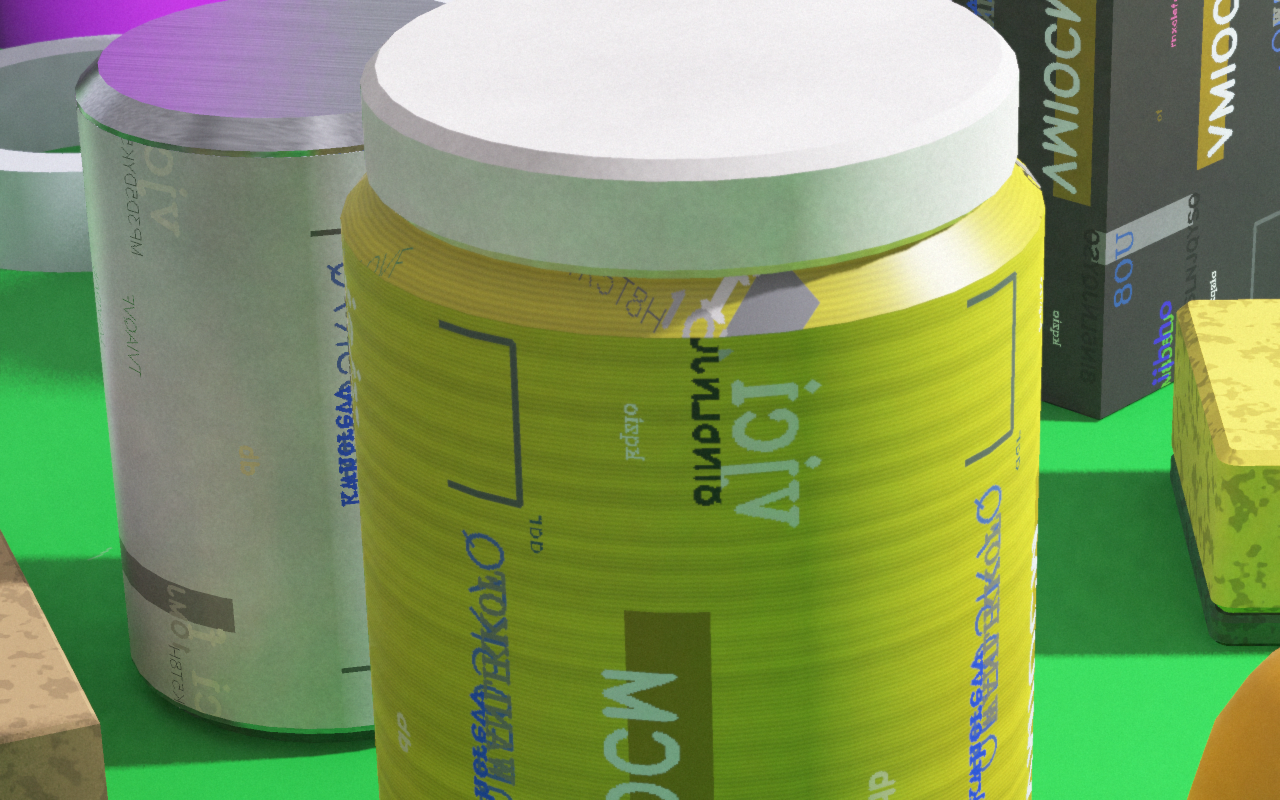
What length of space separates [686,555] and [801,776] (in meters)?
0.034

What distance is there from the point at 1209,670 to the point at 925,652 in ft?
0.563

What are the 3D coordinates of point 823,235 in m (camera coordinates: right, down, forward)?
(0.021, -0.019, 0.394)

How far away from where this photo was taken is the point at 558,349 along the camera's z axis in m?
0.396

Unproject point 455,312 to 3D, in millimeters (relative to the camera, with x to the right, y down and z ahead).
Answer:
(-22, -10, 402)

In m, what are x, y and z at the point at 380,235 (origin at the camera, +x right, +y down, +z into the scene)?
(-0.032, -0.020, 0.417)

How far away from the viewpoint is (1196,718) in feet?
1.850

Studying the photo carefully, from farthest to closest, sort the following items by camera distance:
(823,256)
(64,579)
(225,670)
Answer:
1. (64,579)
2. (225,670)
3. (823,256)

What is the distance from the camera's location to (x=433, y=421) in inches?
16.19

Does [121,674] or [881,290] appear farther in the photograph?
[121,674]

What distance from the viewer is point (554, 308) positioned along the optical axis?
1.300ft

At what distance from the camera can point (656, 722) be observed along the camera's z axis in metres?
0.413

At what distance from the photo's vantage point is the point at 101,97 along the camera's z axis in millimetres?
536

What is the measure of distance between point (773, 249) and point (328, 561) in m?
0.173

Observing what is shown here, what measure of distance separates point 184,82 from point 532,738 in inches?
6.30

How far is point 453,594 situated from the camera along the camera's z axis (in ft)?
1.376

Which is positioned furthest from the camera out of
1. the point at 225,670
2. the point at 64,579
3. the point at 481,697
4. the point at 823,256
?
the point at 64,579

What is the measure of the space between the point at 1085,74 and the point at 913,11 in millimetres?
217

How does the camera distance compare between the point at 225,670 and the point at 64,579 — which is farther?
the point at 64,579

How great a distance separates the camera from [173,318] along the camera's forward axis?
53.5 centimetres

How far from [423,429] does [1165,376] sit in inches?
11.96

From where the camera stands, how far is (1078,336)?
670mm

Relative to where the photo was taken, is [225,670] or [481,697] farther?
[225,670]
